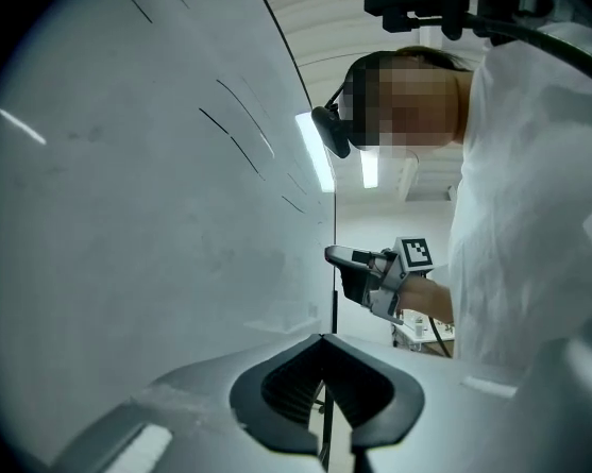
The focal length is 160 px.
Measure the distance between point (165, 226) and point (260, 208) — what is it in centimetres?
12.9

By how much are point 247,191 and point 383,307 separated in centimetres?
26.7

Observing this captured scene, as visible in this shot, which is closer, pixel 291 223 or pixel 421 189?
pixel 291 223

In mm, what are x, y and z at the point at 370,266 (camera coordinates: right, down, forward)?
(124, 49, 247)

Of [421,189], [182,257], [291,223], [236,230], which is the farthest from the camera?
[421,189]

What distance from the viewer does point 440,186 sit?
2.100 m

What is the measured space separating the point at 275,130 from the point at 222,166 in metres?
0.163

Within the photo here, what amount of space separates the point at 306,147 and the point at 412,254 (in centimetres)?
38.2

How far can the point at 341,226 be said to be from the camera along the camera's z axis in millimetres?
2635

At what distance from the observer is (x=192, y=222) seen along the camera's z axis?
0.408ft

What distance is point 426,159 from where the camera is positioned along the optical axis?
1796 mm

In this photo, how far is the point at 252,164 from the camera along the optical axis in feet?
0.668

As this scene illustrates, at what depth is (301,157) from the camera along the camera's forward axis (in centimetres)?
38.0

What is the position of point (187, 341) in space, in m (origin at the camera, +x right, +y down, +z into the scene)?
(-0.088, 0.080, 0.100)

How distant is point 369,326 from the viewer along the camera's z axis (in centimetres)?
191.4

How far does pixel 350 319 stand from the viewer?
204.2cm

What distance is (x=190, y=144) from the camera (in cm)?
12.1

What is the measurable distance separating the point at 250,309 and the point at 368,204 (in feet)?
9.480

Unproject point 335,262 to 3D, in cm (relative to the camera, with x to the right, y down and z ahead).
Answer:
(6.9, 4.5, 27.4)

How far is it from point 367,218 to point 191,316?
2786mm

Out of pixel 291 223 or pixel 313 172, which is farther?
pixel 313 172

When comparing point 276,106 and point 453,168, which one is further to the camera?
point 453,168

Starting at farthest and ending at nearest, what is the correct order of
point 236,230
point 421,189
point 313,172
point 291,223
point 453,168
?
point 421,189
point 453,168
point 313,172
point 291,223
point 236,230
